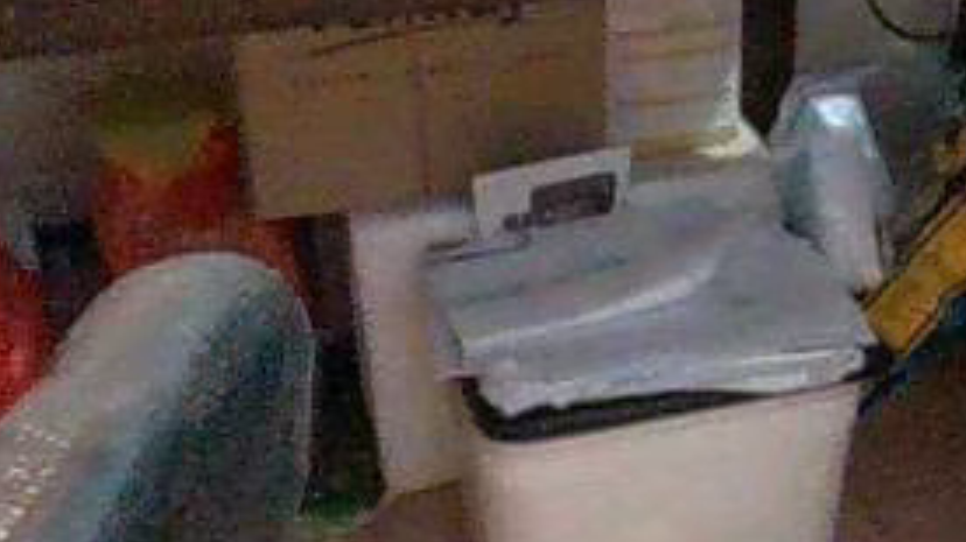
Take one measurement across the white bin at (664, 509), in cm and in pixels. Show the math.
Physical size ~ 29.7 cm
Opposite edges: (477, 521), (837, 498)
Size in the image = sqrt((837 - 477)**2 + (521 - 498)**2) = 361 px
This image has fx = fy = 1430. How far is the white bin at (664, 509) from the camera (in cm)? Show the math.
Depth = focal length * physical size / size in the image = 1430 * 29.7 / 361 = 117.6 cm
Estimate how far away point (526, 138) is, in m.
1.20
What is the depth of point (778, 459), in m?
1.13
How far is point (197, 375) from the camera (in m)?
0.08
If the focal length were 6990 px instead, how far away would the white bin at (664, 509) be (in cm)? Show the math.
Depth = focal length * physical size / size in the image = 6990 * 29.7 / 361 = 575.1 cm
